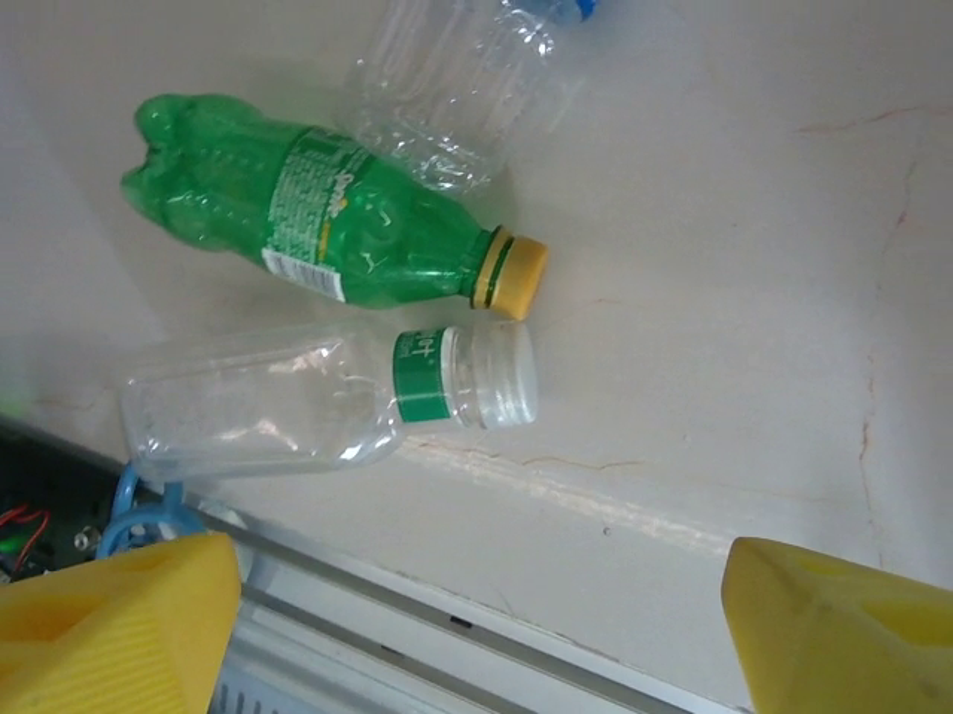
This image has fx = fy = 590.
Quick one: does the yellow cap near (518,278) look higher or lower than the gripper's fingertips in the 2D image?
higher

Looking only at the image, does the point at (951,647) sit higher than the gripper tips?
no

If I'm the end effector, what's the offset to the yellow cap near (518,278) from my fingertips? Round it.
1 cm right, 1 cm up, 12 cm forward

